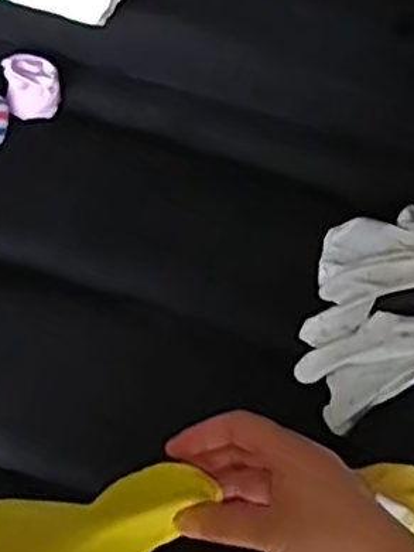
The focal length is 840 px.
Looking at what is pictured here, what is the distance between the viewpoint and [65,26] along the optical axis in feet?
3.35

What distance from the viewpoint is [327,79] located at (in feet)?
3.00

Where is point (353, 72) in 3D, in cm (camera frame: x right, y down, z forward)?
(15.7, -21.8, 89.6)

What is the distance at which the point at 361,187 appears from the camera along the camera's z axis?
3.363ft

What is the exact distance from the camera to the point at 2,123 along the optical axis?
3.479 feet

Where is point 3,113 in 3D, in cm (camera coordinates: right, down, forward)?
(-26.2, -20.9, 106.1)

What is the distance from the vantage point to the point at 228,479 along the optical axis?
51.8 centimetres

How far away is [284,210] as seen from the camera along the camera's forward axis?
1.07m

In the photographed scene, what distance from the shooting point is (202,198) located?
109.4 centimetres

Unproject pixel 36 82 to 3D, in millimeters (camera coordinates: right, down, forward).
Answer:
(-217, -246, 1046)

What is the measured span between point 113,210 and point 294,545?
2.328 ft

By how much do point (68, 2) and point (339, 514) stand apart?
65.5 cm

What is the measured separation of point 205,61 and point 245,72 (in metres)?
0.05

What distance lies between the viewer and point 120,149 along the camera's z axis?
3.599 feet

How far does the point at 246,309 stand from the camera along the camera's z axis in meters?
1.08
